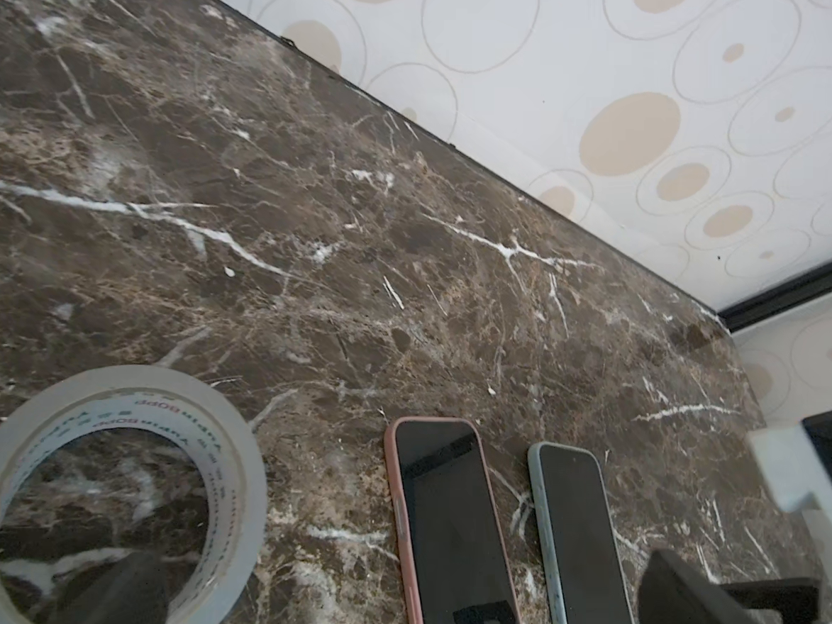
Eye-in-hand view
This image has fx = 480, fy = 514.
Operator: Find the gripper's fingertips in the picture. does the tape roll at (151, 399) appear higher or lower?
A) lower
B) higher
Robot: B
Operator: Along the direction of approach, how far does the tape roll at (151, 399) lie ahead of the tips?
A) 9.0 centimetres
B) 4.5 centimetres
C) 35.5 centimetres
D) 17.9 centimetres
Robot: A
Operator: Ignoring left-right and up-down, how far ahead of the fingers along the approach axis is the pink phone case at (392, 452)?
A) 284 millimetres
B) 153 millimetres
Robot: B
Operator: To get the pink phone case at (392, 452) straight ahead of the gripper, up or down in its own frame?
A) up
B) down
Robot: B
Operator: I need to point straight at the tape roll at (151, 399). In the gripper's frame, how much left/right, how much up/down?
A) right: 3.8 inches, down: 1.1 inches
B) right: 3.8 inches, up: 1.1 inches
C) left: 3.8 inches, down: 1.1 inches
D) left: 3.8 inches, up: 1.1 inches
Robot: C
